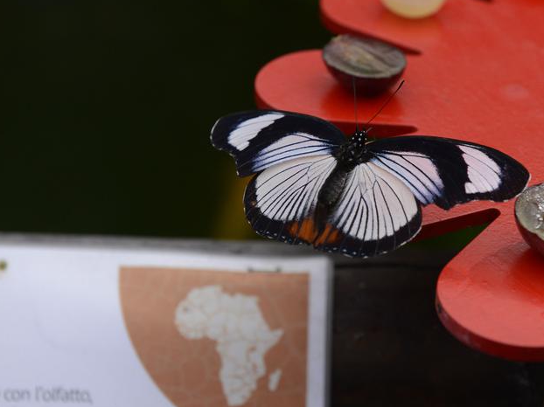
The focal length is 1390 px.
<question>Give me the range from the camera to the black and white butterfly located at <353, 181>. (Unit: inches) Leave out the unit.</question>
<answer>13.7</answer>
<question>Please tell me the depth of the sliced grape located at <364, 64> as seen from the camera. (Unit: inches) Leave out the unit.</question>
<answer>15.2</answer>
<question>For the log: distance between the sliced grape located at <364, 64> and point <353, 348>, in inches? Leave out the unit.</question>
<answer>3.5</answer>
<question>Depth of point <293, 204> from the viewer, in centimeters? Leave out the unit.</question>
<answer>34.6</answer>
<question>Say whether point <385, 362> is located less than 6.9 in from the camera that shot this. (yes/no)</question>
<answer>no</answer>
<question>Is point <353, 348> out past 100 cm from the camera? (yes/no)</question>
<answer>no</answer>
